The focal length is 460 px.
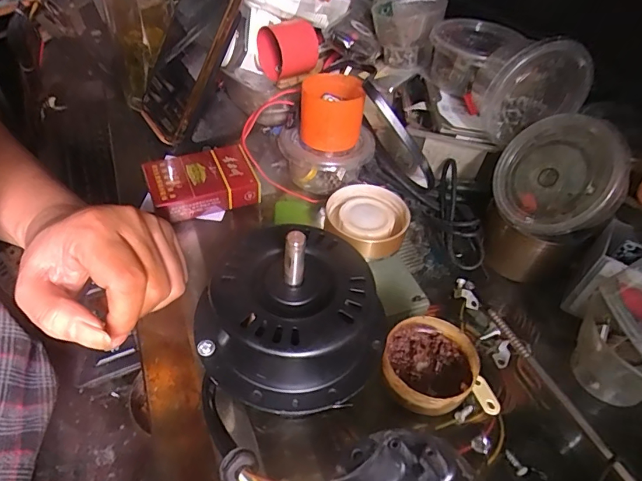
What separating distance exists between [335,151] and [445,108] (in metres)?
0.096

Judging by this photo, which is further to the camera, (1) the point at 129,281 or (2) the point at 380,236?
(2) the point at 380,236

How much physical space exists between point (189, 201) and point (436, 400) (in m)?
0.230

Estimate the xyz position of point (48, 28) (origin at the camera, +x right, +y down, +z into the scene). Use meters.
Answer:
(-0.365, -0.285, 0.583)

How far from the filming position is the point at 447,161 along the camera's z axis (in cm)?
39.4

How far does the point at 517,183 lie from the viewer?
33.1 centimetres

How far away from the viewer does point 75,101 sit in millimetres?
669

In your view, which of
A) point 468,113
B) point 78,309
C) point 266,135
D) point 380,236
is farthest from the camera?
point 266,135

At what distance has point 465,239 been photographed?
35.7 centimetres

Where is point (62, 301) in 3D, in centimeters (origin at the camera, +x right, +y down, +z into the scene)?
(-14.3, 3.4, 24.2)

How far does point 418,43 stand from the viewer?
42.8cm

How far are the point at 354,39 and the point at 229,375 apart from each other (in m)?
0.318

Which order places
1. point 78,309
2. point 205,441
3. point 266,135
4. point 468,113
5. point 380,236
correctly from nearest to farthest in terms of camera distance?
1. point 78,309
2. point 205,441
3. point 380,236
4. point 468,113
5. point 266,135

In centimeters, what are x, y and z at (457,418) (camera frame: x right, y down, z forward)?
(7.9, 10.5, 27.6)

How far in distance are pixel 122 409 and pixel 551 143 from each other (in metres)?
0.395

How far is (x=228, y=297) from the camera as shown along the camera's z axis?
0.757 ft

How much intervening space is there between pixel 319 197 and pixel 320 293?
0.180 meters

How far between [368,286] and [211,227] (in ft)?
0.582

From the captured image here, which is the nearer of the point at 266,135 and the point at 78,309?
the point at 78,309

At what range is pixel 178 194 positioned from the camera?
0.356 metres

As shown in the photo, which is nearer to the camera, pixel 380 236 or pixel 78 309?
pixel 78 309

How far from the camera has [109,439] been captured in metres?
0.360

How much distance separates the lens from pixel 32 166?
343mm
